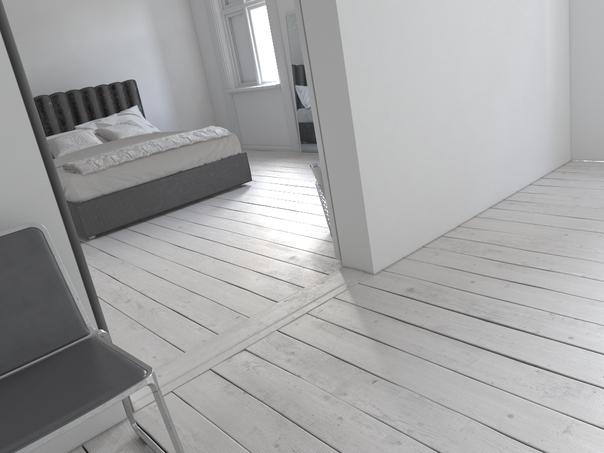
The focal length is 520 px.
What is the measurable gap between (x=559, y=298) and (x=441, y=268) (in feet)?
1.93

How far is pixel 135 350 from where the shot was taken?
2329 millimetres

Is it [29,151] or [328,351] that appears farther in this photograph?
[328,351]

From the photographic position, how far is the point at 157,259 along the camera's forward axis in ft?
11.3

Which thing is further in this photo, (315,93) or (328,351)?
(315,93)

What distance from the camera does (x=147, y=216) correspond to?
4424mm

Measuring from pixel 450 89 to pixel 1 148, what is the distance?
2.24 meters

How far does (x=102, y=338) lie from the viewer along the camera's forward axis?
4.95 ft

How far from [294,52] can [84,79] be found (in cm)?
263

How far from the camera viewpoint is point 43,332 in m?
1.47

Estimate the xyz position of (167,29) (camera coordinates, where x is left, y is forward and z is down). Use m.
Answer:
(1.79, 6.96, -2.60)

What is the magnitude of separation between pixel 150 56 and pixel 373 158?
5262 millimetres

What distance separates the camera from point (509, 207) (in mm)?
3250

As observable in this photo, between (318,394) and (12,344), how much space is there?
962 mm

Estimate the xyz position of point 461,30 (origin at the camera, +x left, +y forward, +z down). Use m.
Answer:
(-0.88, 2.88, -1.07)

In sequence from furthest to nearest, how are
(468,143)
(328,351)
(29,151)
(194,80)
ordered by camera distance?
(194,80) → (468,143) → (328,351) → (29,151)

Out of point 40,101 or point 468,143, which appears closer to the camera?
point 468,143

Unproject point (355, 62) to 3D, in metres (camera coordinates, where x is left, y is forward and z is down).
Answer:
(-0.24, 2.38, -0.74)

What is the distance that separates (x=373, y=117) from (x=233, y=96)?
4.90 metres

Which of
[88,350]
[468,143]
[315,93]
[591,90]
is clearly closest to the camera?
[88,350]

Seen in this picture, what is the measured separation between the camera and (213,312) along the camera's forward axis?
101 inches

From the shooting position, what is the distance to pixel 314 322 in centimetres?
229

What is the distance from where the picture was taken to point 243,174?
5.01 meters
